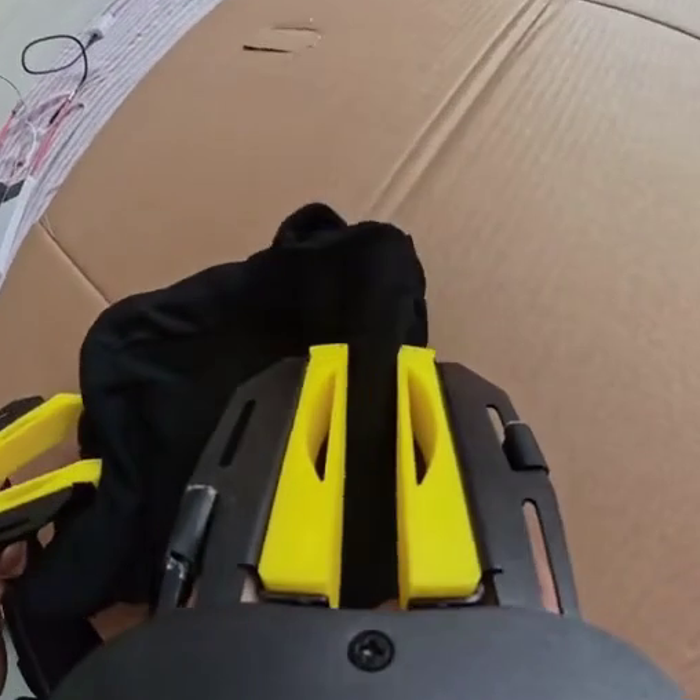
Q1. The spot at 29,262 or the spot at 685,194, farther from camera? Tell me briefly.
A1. It would be the spot at 29,262.

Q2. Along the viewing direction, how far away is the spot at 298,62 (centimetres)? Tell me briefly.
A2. 35.5 centimeters or so.

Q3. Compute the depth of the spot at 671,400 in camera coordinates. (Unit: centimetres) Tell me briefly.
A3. About 17.1 centimeters from the camera.

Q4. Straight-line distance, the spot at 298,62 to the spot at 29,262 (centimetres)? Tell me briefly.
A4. I'd say 47.3 centimeters.

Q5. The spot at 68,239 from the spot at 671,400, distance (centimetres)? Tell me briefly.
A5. They're about 63.8 centimeters apart.

